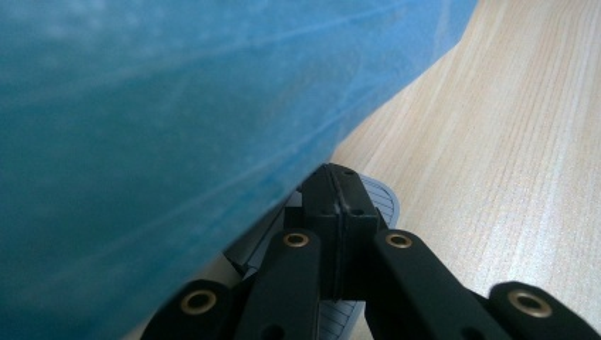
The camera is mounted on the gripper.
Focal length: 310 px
A string stretched from the surface at x=579, y=36 to the surface at x=318, y=230 would measure 8.2 in.
The camera is separated from the surface at x=394, y=162 by 5.5 in.
The camera is separated from the surface at x=318, y=230 by 3.0 in.
Taking depth into account, the surface at x=518, y=111 and the surface at x=576, y=131 are 0.9 in apart.
